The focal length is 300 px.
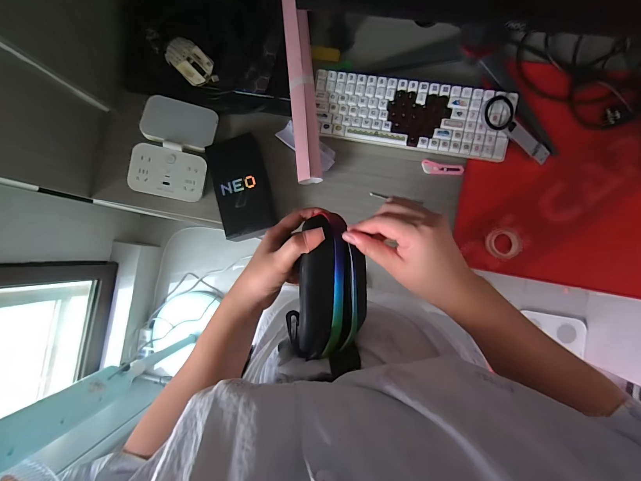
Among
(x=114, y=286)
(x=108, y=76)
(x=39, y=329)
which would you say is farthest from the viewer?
(x=114, y=286)

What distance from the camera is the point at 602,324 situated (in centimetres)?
113.3

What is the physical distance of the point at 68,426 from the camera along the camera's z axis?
0.672 metres

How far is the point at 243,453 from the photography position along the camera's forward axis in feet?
0.611

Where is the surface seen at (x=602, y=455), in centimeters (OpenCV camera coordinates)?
(18.2, 13.9, 19.6)

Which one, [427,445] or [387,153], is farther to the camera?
[387,153]

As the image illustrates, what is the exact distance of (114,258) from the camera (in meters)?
1.240

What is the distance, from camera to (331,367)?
0.302 metres

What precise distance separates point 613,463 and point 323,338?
22.2 cm

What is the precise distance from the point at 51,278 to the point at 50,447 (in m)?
0.590

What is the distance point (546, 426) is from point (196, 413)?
0.836ft

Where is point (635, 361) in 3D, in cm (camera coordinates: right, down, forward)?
(112.0, 43.1, 107.4)

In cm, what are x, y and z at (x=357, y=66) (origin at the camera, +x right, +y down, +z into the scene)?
(7.5, -35.0, 60.8)

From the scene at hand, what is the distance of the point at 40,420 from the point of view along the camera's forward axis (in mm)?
631

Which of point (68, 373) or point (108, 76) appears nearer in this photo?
point (108, 76)

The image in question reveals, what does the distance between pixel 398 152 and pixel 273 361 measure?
42.8cm

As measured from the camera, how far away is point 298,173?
0.547 m

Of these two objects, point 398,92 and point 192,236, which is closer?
point 398,92

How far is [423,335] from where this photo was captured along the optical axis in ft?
1.268

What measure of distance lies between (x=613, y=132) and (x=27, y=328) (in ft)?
5.481

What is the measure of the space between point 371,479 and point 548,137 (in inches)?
24.62

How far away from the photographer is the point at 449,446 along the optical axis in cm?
18.6

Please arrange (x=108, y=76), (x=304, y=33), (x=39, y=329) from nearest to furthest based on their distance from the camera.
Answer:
(x=304, y=33) → (x=108, y=76) → (x=39, y=329)
